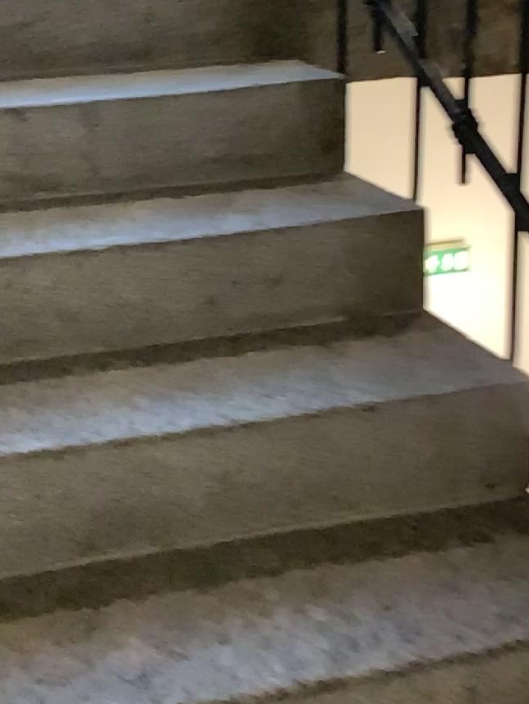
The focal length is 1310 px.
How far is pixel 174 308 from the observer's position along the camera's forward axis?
1.80 m

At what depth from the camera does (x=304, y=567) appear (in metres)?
1.54

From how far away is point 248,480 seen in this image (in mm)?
1585

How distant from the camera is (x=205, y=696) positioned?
1.30m

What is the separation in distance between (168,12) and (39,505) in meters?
1.08

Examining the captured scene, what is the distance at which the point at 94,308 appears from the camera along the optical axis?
177 cm

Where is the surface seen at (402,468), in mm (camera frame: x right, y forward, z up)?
(167, 1641, -141)

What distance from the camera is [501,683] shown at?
4.63ft

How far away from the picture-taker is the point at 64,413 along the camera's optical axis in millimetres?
1568

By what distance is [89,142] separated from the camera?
1983mm

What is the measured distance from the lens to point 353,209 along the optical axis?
189 centimetres

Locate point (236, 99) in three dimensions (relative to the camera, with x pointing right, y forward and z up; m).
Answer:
(-0.04, 2.06, 0.40)

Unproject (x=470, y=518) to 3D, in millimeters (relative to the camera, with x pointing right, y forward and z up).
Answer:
(251, 1664, -202)
